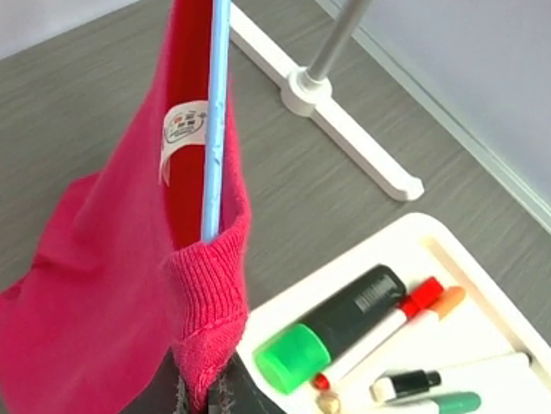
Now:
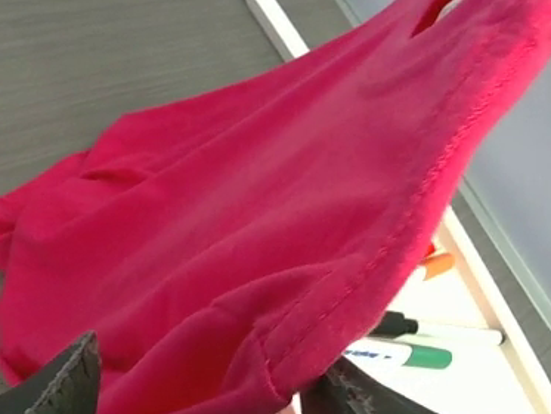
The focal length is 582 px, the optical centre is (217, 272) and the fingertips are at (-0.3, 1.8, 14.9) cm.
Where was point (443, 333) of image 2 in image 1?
[467, 374]
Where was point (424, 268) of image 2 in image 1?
[433, 311]
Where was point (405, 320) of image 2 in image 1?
[426, 374]
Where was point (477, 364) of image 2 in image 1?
[509, 392]
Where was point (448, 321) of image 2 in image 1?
[469, 360]
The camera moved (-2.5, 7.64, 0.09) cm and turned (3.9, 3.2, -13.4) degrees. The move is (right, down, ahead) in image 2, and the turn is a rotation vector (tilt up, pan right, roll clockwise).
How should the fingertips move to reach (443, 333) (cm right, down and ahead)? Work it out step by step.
Same point in image 1: (467, 374)
Lens distortion: small
With the camera's turn undone = (467, 374) rotated by (-3.9, -3.2, 13.4) degrees = (399, 464)
Shift in y = 464 − 333 = 131 px
Pixels from centre = 464 − 272 = 192 px
Depth = (focal length × move down − pixels from centre × move ahead) ÷ shift = (582 × 7.64 − 192 × 0.09) ÷ 131 = (4446.48 − 17.28) ÷ 131 = 4429.2 ÷ 131 = 33.8 cm
Right of the camera ≈ 13.3 cm
Down from the camera ≈ 3.6 cm
From the fingertips = (right, down, depth) − fingertips = (13.3, 3.6, 33.8) − (-0.3, 1.8, 14.9) = (13.6, 1.8, 18.9) cm
Would closing now pinch that exact spot? no
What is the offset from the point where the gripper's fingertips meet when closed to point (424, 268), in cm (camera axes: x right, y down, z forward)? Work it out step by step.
Same point in image 1: (433, 311)
Lens distortion: small
With the camera's turn undone = (433, 311) rotated by (-3.9, -3.2, 13.4) degrees = (380, 395)
Shift in y = 395 − 268 = 127 px
Pixels from centre = 395 − 272 = 123 px
Depth = (focal length × move down − pixels from centre × move ahead) ÷ shift = (582 × 7.64 − 123 × 0.09) ÷ 127 = (4446.48 − 11.07) ÷ 127 = 4435.41 ÷ 127 = 34.9 cm
Right of the camera ≈ 12.6 cm
Down from the camera ≈ -0.2 cm
From the fingertips = (right, down, depth) − fingertips = (12.6, -0.2, 34.9) − (-0.3, 1.8, 14.9) = (12.9, -2.0, 20.0) cm
Would closing now pinch that exact spot? no
